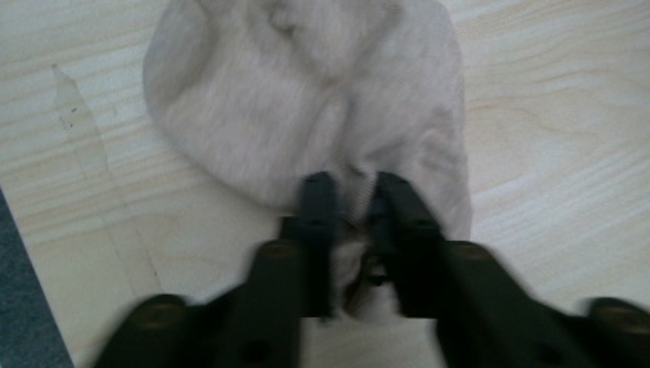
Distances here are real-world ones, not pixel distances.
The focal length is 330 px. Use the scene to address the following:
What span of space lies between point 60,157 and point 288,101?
82 mm

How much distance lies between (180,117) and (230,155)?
0.017 meters

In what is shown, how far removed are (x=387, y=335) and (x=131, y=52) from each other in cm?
13.5

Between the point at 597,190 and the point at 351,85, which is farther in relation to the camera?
the point at 597,190

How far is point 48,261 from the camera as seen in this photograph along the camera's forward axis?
113 mm

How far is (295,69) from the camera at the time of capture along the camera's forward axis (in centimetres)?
9.6

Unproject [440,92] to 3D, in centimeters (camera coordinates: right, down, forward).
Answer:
(3.4, -2.7, 9.7)

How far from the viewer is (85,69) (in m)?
0.111

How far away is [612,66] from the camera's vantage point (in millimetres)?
127

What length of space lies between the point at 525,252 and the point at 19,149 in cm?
18.4

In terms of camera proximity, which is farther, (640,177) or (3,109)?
(640,177)

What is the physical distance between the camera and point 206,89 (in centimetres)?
9.4

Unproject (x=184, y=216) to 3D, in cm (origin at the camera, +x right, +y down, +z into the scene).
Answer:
(-4.9, 1.1, 11.6)

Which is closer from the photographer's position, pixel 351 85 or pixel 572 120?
pixel 351 85

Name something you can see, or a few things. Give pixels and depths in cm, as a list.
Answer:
- beige sock [307, 100]: 9.7 cm

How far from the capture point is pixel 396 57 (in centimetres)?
9.5

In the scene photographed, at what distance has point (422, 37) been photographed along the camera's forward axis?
97 mm

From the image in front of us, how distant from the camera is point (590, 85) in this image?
0.415 feet
